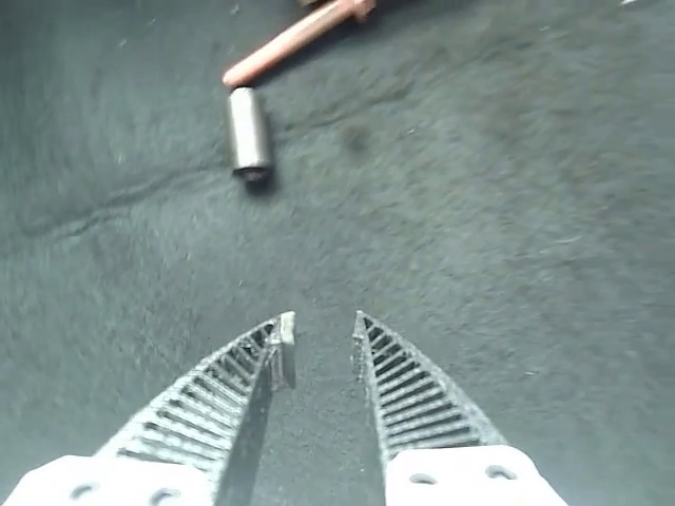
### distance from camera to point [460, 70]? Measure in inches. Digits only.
7.6

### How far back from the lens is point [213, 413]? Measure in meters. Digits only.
0.090

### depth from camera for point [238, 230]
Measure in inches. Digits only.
8.0

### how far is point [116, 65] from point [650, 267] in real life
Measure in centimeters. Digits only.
24.3

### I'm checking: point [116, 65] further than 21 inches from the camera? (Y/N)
N

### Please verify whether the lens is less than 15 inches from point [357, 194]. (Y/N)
Y

